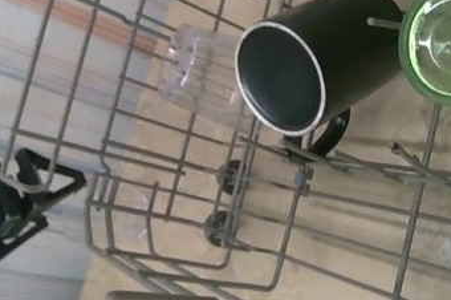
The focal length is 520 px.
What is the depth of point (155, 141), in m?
0.720
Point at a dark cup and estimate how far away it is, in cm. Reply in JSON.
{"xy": [309, 61], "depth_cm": 32.0}
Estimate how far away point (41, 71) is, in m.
0.788
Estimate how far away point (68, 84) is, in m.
0.813
